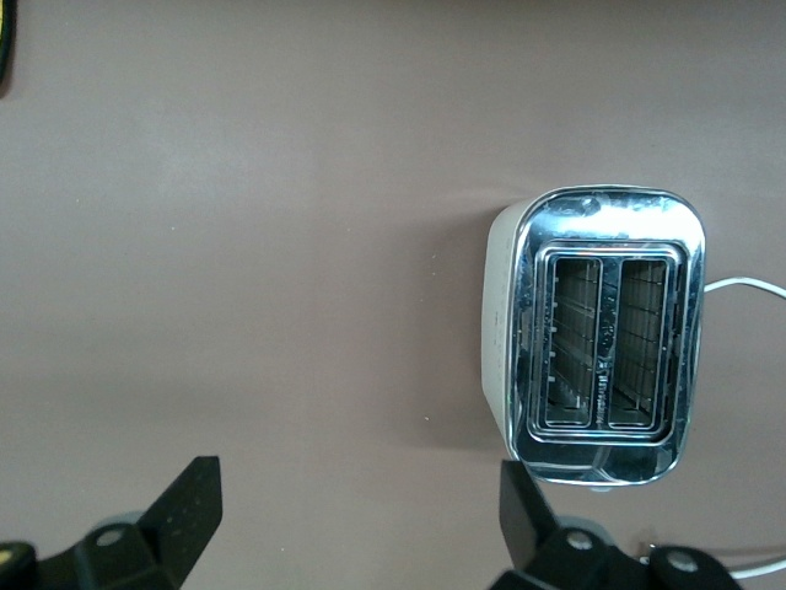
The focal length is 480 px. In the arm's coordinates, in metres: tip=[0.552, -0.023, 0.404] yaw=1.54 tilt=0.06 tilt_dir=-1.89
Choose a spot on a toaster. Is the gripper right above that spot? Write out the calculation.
Toaster: at (596, 338)
Spot straight below the gripper: (402, 312)
Error right in the picture ~ 0.168 m
Error up in the picture ~ -0.002 m
Picture right, in the arm's axes = (cos(yaw), sin(yaw)) = (cos(1.54), sin(1.54)) = (0.031, 1.000)
Picture up, in the arm's axes = (-sin(yaw), cos(yaw)) = (-1.000, 0.031)
Move = error right * picture right + error up * picture up = 0.168 * (0.031, 1.000) + (-0.002) * (-1.000, 0.031) = (0.007, 0.168) m
Target = tip + move = (0.552, -0.023) + (0.007, 0.168) = (0.559, 0.145) m
Distance to move = sqrt(0.007**2 + 0.168**2) = 0.168 m
Lined up (within 0.02 m)? 0.168 >= 0.02, so no
